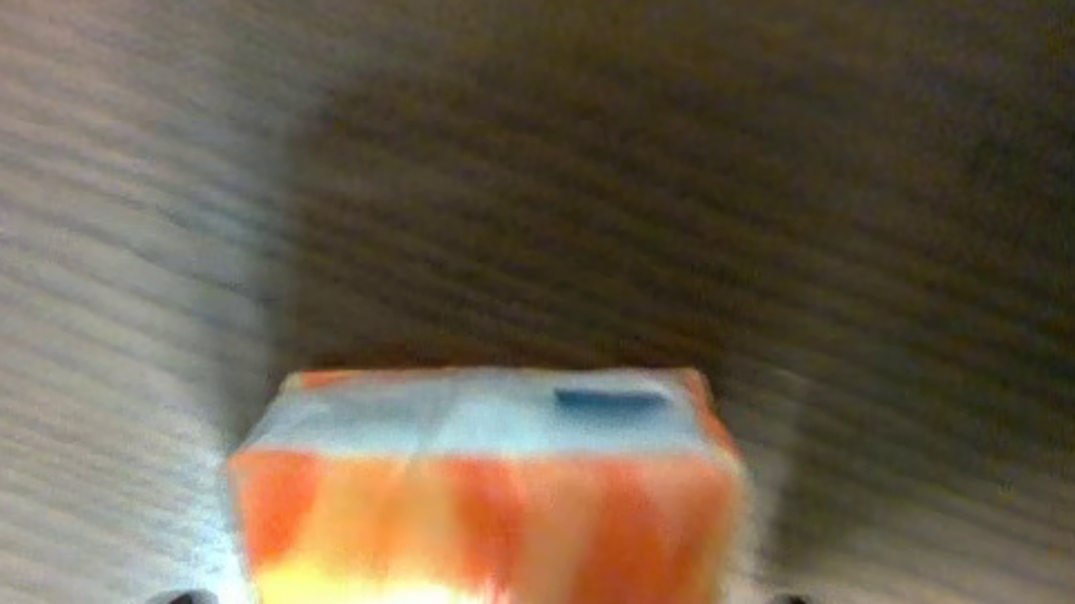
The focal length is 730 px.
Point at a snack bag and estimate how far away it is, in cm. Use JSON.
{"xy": [489, 511], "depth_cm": 7.2}
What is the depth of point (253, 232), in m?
0.088
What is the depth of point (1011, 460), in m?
0.093
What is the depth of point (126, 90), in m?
0.082
